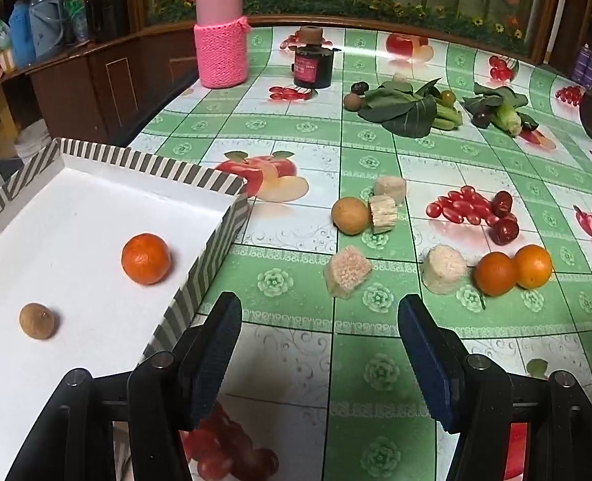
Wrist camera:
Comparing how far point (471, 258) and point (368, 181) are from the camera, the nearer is point (471, 258).
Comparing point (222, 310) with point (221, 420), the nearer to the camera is point (222, 310).
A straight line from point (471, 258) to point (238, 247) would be 175 mm long.
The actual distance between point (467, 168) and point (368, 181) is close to 123 mm.
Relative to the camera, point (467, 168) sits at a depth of 295 mm.
